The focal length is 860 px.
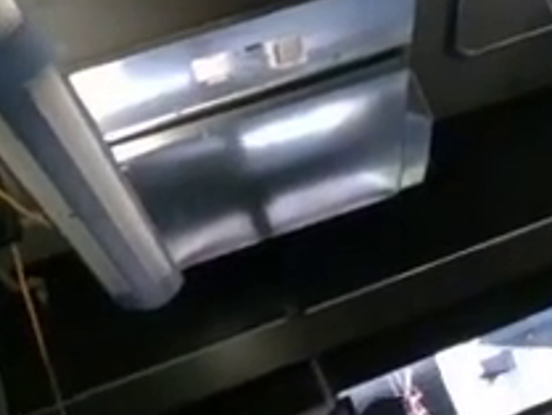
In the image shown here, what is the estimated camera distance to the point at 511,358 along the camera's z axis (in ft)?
11.61

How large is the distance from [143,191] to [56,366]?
1087 millimetres

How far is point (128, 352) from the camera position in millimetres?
3639

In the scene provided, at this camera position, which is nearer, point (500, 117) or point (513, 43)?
point (513, 43)

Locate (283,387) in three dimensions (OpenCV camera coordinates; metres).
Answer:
(0.045, 0.762, 3.605)

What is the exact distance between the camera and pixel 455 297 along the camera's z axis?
352.5 cm

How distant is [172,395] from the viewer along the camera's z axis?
3552 mm

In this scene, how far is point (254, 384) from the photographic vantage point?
362.4 centimetres

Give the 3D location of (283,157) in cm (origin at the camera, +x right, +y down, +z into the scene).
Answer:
(4.3, -17.1, 305.5)

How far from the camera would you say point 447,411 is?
137.64 inches

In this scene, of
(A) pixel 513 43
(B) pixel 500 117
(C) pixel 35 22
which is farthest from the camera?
(B) pixel 500 117

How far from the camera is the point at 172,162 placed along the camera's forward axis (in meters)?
2.87

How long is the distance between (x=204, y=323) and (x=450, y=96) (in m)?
1.43

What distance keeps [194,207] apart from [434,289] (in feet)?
3.58

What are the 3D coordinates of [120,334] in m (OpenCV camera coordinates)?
(-0.629, 0.535, 3.672)

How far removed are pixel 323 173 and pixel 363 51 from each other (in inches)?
25.93

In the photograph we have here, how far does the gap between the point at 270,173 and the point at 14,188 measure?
914 mm

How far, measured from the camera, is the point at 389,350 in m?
3.61

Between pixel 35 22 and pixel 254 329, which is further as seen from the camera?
pixel 254 329

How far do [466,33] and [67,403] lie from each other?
218.9 cm

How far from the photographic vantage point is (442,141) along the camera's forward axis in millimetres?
3813

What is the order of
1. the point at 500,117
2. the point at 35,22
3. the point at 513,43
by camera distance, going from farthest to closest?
the point at 500,117, the point at 513,43, the point at 35,22
